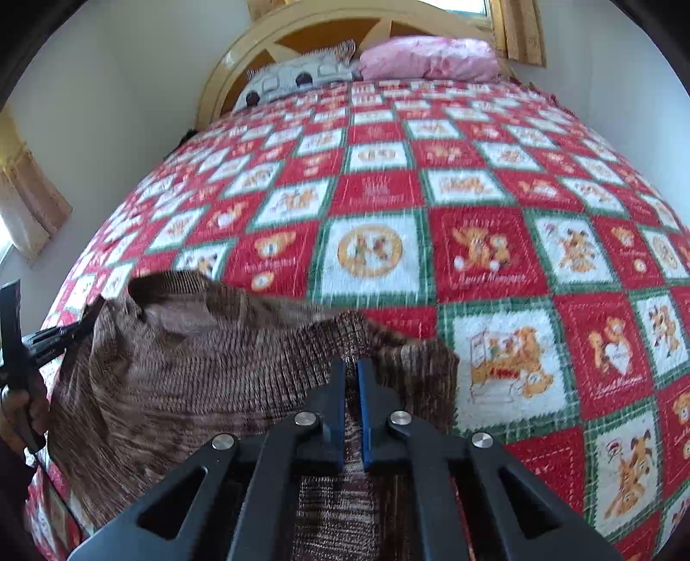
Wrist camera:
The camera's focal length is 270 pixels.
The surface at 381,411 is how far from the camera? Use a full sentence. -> The distance between the lens and the surface at 381,411 is 82 millimetres.
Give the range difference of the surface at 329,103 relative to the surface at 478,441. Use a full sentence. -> Relative to the surface at 478,441, the surface at 329,103 is further back by 518 millimetres.
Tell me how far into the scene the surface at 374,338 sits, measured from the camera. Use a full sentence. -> Looking through the camera, the surface at 374,338 is about 138 millimetres away.
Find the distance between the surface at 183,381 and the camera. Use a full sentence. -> In this image, the depth of the surface at 183,381 is roughly 156 millimetres.
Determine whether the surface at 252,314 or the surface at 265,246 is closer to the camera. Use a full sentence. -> Weighing the surface at 252,314 against the surface at 265,246 for camera distance, the nearer is the surface at 252,314.
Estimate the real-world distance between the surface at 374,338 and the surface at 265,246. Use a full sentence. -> The direct distance between the surface at 374,338 and the surface at 265,246 works out to 144 millimetres.
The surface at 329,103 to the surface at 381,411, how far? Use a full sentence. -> The distance separating the surface at 329,103 and the surface at 381,411 is roughly 755 millimetres.
